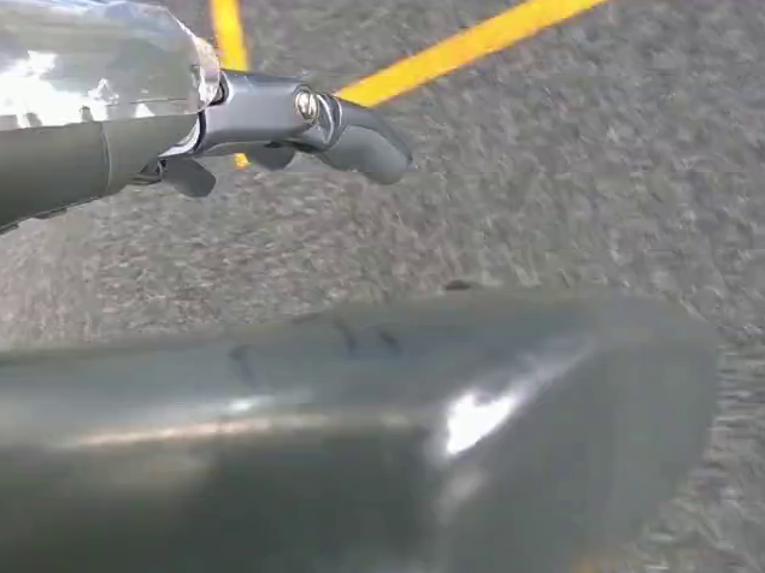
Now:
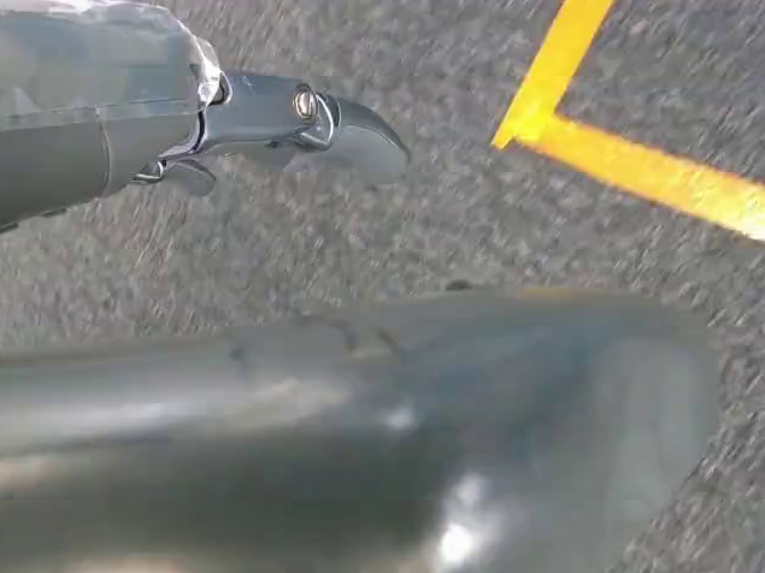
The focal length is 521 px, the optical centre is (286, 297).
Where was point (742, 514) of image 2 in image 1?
out of view
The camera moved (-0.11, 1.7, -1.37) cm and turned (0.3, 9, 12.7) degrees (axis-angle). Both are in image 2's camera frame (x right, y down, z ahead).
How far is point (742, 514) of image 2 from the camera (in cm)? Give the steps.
Same point in image 1: out of view, so can't triangulate
Estimated depth: about 30.1 cm
